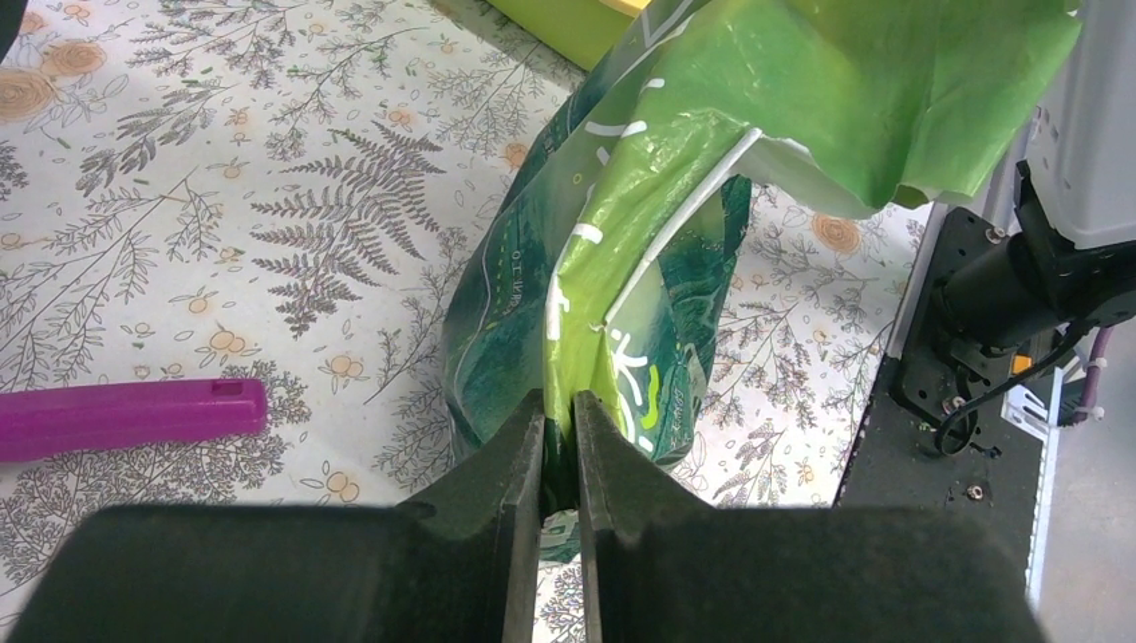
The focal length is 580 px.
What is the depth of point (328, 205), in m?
0.340
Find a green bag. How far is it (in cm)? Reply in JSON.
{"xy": [849, 101], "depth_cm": 15.7}
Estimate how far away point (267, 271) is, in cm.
31.3
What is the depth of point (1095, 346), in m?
0.433
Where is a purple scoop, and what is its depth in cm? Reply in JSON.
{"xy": [111, 415], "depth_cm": 23.6}
